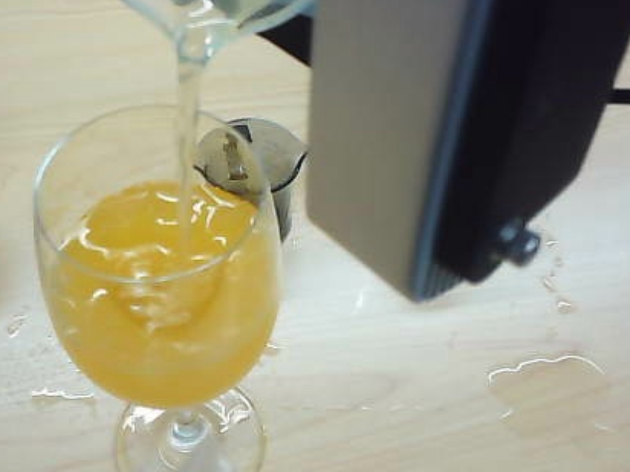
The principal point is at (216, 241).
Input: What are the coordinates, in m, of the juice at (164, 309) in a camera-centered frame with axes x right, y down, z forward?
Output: (-0.015, 0.020, 0.201)
